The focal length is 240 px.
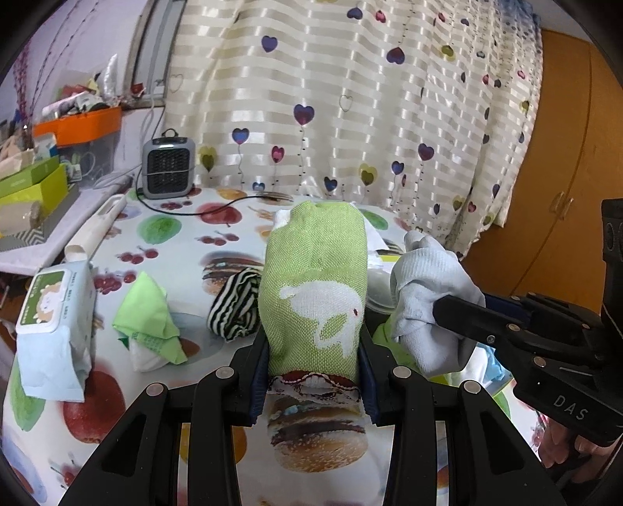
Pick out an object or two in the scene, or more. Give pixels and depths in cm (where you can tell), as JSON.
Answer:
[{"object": "grey glove", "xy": [425, 288], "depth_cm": 12.8}, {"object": "folded green cloth", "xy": [150, 327], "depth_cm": 18.6}, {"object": "fruit-print table", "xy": [175, 249], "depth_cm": 32.5}, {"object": "small heater", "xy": [168, 167], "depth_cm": 40.3}, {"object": "wipes pack", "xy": [55, 331]}, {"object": "rolled green towel", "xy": [315, 280], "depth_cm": 10.7}]

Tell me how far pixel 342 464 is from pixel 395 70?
0.860m

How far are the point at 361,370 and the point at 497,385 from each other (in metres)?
0.310

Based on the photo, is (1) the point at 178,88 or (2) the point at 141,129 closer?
(1) the point at 178,88

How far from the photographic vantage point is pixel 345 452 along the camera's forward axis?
6.51 inches

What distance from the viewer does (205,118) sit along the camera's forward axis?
19.75 inches

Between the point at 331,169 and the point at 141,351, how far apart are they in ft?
2.237

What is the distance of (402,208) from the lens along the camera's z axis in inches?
34.11

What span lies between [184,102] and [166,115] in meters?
0.059

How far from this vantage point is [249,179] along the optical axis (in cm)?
63.1

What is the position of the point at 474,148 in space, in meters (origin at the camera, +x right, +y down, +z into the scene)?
(0.657, -0.469, 0.715)

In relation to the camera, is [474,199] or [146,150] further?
[474,199]

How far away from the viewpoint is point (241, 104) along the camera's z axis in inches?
19.73

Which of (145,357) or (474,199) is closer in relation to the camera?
(145,357)

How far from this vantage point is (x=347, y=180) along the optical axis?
74.1cm

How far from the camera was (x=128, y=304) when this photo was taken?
0.652ft

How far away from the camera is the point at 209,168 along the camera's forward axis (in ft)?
1.922

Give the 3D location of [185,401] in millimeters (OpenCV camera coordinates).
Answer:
(-42, 46, 63)
